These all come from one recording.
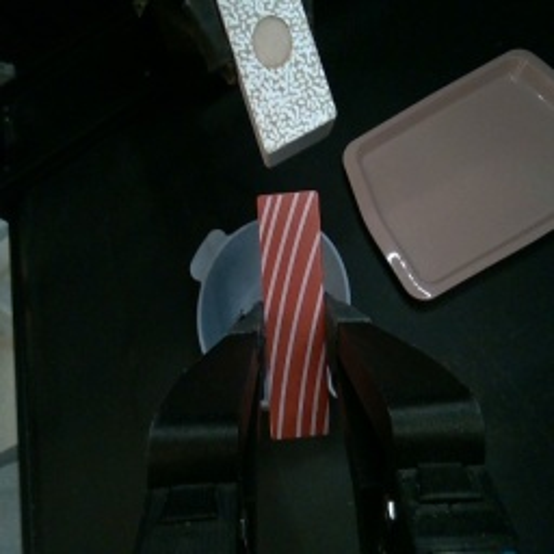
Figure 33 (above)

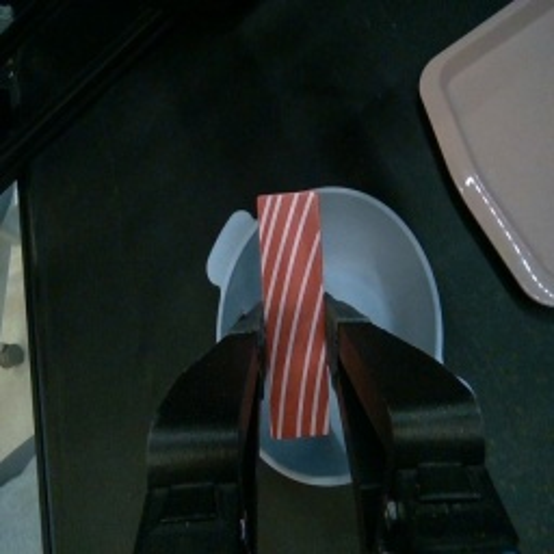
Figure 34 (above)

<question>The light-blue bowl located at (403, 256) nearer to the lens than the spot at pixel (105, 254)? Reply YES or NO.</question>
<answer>YES</answer>
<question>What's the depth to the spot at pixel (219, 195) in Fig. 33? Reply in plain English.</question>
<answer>About 14.8 inches from the camera.</answer>
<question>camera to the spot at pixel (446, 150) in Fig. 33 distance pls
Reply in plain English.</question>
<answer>Roughly 13.5 inches from the viewpoint.</answer>
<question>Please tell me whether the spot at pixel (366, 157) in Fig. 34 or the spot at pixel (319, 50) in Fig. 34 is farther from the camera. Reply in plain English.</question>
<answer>The spot at pixel (319, 50) in Fig. 34 is deeper.</answer>
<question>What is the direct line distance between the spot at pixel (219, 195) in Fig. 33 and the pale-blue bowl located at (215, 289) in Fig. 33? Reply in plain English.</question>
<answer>Roughly 4.6 inches in a straight line.</answer>
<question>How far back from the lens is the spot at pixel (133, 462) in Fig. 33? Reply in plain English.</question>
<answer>Maybe 11.2 inches.</answer>
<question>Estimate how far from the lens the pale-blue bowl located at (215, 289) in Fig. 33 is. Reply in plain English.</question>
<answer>It's about 11.3 inches away.</answer>
